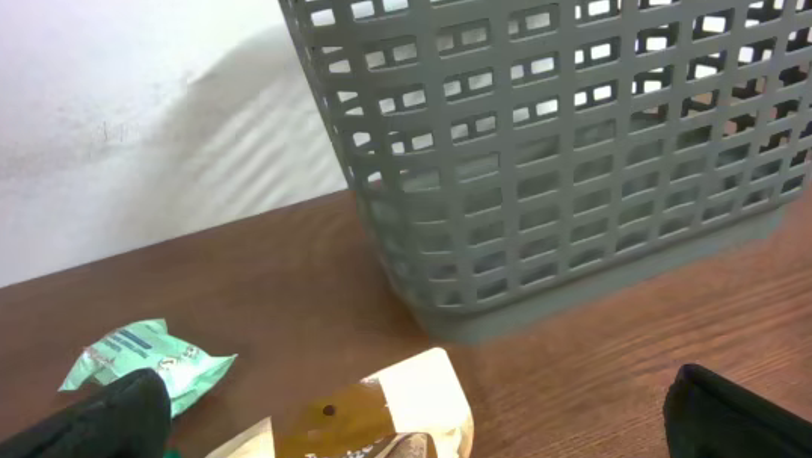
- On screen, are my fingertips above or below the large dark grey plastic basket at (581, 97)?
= below
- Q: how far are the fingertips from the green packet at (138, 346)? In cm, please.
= 33.4
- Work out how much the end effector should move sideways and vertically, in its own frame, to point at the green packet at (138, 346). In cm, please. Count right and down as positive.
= -21.0, 16.2
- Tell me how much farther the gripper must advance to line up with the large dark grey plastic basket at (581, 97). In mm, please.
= 203
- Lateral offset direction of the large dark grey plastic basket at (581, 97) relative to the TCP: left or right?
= right
